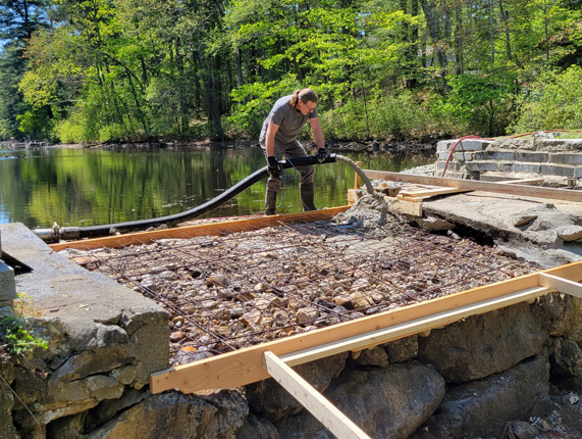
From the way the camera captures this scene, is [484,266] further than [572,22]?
No

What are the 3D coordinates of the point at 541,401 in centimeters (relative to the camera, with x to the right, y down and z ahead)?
(192, 139, 391)

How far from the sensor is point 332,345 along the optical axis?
2.86 meters

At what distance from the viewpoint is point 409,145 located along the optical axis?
2224 cm

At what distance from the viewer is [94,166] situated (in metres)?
21.1

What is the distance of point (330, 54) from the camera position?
81.6 ft

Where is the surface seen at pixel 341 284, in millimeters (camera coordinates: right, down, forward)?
(393, 499, 3950)

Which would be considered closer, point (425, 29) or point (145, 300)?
point (145, 300)

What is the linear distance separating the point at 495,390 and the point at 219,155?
70.6 feet

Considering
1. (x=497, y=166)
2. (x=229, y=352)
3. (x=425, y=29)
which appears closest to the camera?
(x=229, y=352)

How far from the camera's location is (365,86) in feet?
81.4

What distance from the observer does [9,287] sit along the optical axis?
218cm

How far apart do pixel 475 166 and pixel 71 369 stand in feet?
20.8

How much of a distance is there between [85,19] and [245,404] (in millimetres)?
36850

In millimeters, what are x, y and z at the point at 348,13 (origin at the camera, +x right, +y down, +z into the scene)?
(2698, -9703, 24155)

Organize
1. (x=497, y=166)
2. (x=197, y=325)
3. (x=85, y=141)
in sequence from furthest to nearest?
1. (x=85, y=141)
2. (x=497, y=166)
3. (x=197, y=325)

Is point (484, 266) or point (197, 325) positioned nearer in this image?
point (197, 325)

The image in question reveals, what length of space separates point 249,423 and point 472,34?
21016 millimetres

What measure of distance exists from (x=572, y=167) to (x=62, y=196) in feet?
39.6

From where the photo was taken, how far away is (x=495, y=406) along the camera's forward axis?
3.70 meters

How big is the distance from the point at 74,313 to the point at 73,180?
623 inches

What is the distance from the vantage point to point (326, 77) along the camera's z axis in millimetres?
28635

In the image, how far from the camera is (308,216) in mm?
6264
